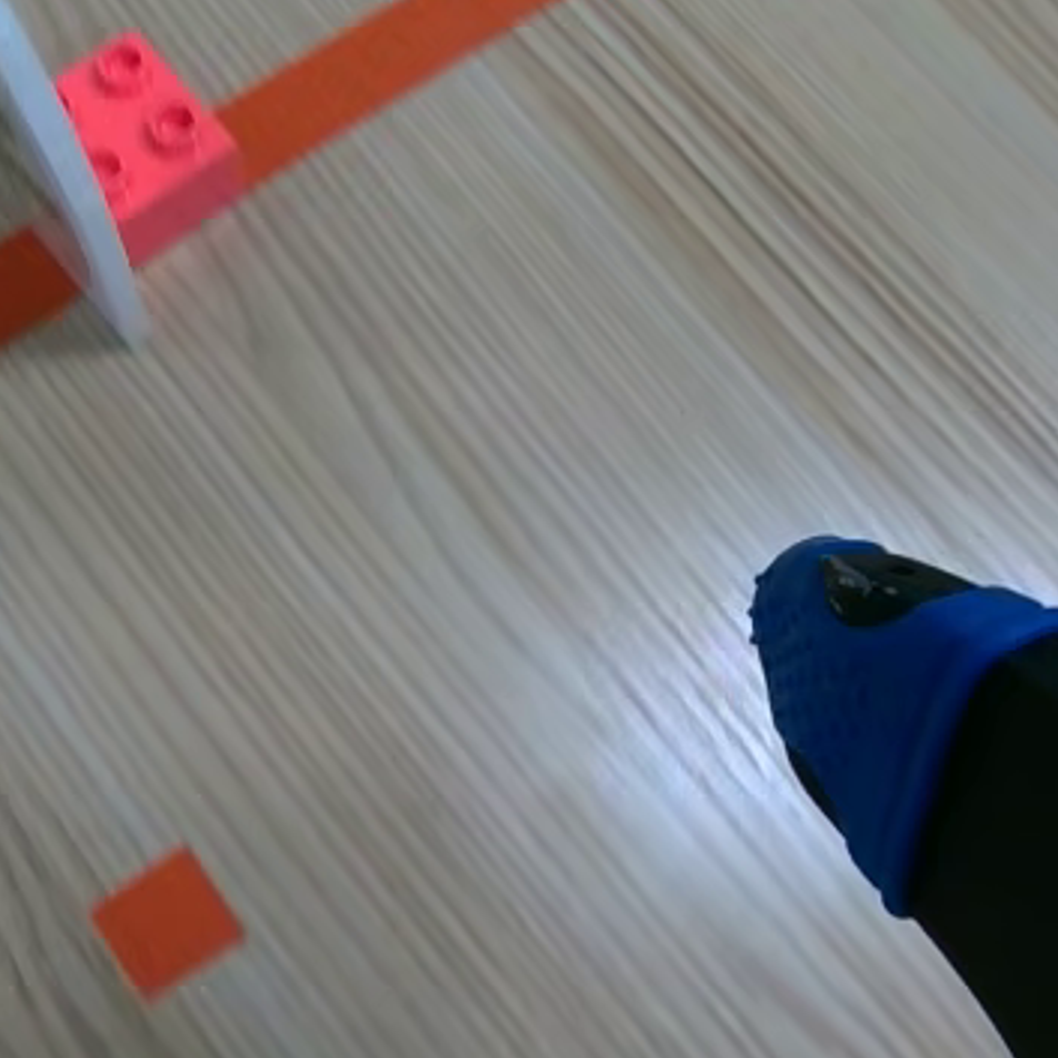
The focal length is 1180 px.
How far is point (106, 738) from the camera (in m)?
0.208
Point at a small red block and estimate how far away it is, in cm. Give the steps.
Location: (163, 151)
Endpoints: (113, 43), (194, 230)
Apparent size = √((194 − 113)² + (230 − 43)²) = 204 px
Actual size ≈ 3.7 cm
Depth = focal length × actual size ÷ apparent size = 1180 × 3.7 ÷ 204 = 21.4 cm
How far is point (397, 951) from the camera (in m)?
0.201
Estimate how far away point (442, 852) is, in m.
0.206
